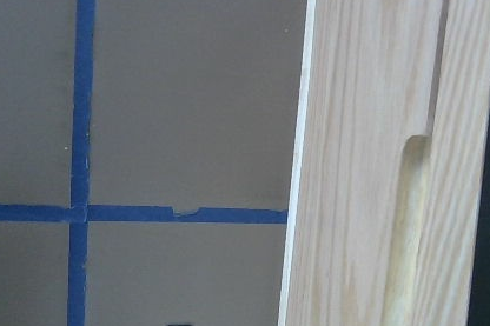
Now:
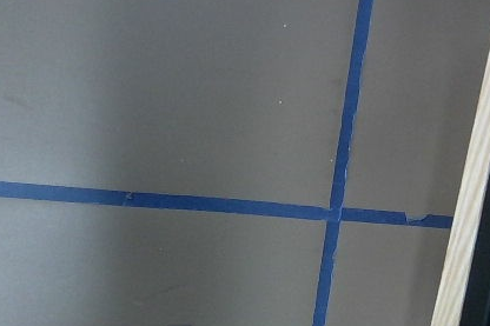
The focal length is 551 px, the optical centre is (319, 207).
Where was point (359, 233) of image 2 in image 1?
[115, 235]
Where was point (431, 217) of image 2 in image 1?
[205, 210]
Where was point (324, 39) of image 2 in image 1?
[38, 2]
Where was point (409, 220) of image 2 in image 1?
[177, 216]
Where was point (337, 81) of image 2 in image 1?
[62, 53]
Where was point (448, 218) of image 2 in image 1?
[226, 211]
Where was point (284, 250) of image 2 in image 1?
[15, 261]
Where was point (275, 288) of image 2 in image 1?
[9, 310]
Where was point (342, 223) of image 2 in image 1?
[90, 223]
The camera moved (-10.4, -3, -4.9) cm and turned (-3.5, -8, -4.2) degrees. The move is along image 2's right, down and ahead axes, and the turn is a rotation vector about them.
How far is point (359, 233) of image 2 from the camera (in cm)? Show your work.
Match in image 1: (115, 235)
Lens distortion: small
Corrected for the turn = (115, 235) rotated by (3.5, 8, 4.2) degrees = (199, 189)
Shift in x = 199 − 359 = -160 px
Pixels from centre = 199 − 319 = -120 px
Depth = (focal length × move right − pixels from centre × move ahead) / shift = (551 × (-10.4) − (-120) × (-4.9)) / (-160) = (-5730.4 − 588) / (-160) = -6318.4 / (-160) = 39.5 cm
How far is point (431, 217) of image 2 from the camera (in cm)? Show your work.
Match in image 1: (205, 210)
Lens distortion: small
Corrected for the turn = (205, 210) rotated by (3.5, 8, 4.2) degrees = (285, 171)
Shift in x = 285 − 431 = -146 px
Pixels from centre = 285 − 319 = -34 px
Depth = (focal length × move right − pixels from centre × move ahead) / shift = (551 × (-10.4) − (-34) × (-4.9)) / (-146) = (-5730.4 − 166.6) / (-146) = -5897 / (-146) = 40.4 cm
